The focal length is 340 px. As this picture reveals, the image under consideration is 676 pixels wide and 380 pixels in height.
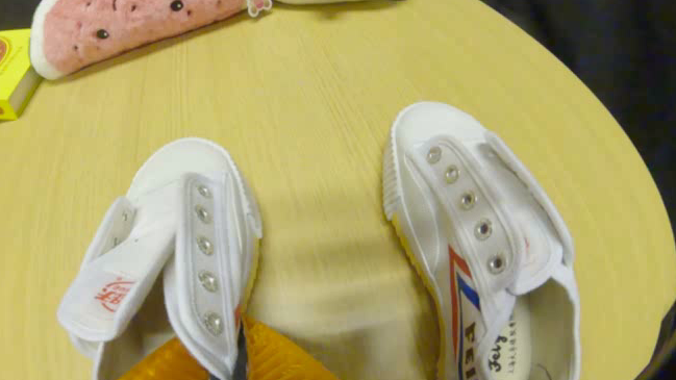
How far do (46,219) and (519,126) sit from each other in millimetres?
408

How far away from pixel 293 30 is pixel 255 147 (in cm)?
19.4

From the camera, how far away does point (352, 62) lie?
0.30 metres

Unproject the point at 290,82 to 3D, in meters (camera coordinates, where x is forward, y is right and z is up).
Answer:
(0.279, -0.038, 0.107)

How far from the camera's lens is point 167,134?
0.789ft

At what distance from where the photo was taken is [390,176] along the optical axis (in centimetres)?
20.1

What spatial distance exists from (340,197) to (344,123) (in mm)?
73

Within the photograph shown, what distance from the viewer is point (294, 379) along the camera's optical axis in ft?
0.31

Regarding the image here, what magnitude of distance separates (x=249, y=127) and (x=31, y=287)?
0.730 feet

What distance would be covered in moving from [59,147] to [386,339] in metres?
0.32

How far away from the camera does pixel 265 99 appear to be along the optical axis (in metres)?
0.27

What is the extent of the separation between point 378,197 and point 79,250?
209 millimetres

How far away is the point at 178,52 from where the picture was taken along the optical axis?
308mm

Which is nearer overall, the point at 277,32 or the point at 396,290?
the point at 396,290

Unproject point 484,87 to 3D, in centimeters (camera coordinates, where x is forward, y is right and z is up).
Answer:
(29.1, 15.1, 10.6)

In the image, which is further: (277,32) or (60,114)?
(277,32)

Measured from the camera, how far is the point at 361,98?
0.27 m

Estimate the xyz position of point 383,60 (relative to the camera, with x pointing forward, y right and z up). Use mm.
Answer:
(303, 51, 140)

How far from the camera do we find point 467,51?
326mm

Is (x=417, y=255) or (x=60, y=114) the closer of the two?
(x=417, y=255)

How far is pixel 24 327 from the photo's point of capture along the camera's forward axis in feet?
0.45
